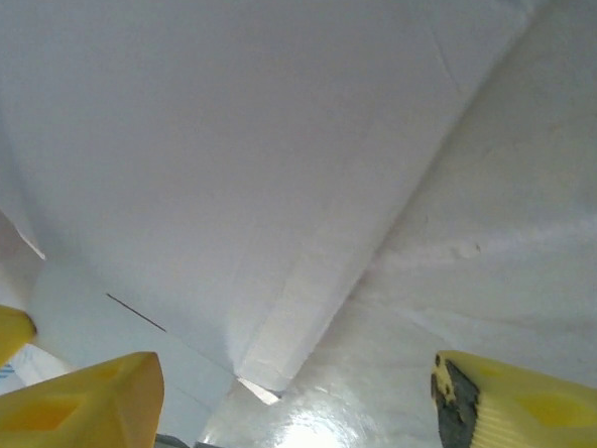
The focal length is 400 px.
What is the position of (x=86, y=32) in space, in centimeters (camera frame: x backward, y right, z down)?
(-17.7, -9.7, -8.7)

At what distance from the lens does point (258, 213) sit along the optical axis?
0.181 m

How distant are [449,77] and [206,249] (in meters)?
0.136

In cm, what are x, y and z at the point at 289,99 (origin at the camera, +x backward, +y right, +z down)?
(-14.7, -0.3, -4.6)

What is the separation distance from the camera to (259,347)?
21.9 centimetres

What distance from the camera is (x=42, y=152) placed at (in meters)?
0.218

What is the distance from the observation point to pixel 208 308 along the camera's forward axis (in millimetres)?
213

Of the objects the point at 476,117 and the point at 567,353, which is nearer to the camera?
the point at 476,117

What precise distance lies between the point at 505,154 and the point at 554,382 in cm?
7.0

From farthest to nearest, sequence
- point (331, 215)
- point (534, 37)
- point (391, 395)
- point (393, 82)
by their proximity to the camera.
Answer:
point (391, 395)
point (331, 215)
point (393, 82)
point (534, 37)

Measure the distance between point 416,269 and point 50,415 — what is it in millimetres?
125

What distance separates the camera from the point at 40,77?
197 millimetres

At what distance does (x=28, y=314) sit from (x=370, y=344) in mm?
203

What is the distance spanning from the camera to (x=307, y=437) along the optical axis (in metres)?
0.255

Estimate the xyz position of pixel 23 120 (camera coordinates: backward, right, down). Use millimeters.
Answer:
(-213, -152, -57)

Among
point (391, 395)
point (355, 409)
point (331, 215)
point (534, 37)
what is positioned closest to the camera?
point (534, 37)

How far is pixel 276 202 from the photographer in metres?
0.173

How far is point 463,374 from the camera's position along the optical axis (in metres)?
0.078

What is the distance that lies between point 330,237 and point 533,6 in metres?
0.102

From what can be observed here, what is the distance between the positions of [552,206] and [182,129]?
14.7cm

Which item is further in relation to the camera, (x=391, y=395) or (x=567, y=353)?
(x=391, y=395)

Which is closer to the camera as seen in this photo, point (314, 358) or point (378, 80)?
point (378, 80)

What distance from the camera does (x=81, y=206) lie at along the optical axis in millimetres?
216
